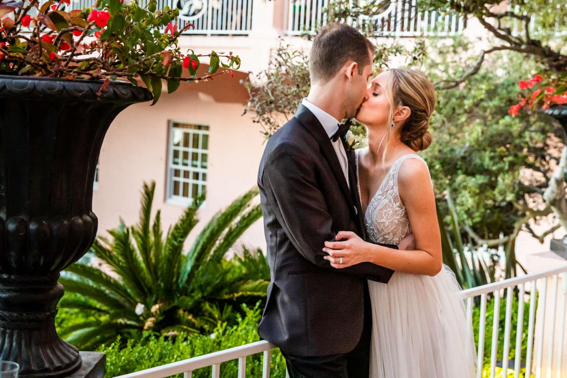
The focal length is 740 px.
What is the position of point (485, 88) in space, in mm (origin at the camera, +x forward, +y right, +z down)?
(8015, 2209, -1103)

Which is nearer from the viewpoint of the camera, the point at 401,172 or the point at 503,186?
the point at 401,172

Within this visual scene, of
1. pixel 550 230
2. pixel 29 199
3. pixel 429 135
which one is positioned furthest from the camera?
pixel 550 230

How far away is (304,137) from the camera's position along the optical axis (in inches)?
85.4

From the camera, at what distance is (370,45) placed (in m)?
2.35

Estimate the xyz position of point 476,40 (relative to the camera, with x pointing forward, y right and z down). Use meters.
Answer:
(9.03, 2.38, -1.83)

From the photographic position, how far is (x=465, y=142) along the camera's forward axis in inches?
324

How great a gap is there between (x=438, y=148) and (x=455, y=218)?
203cm

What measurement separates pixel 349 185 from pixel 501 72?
274 inches

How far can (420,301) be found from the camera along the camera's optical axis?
2549 mm

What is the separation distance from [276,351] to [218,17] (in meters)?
7.72

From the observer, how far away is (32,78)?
60.2 inches

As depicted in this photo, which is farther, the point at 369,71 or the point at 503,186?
the point at 503,186

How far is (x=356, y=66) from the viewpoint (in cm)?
228

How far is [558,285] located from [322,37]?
243 centimetres

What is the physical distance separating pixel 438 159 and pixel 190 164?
20.4ft

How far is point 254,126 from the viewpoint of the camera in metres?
12.3

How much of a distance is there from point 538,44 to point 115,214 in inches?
397

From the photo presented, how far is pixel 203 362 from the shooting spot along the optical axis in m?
2.13

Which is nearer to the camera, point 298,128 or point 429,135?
point 298,128

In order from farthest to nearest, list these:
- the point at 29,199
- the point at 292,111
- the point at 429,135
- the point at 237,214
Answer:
1. the point at 237,214
2. the point at 292,111
3. the point at 429,135
4. the point at 29,199

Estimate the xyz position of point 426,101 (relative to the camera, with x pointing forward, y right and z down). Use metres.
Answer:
(2.53, 0.49, -0.30)

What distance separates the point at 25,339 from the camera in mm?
1718
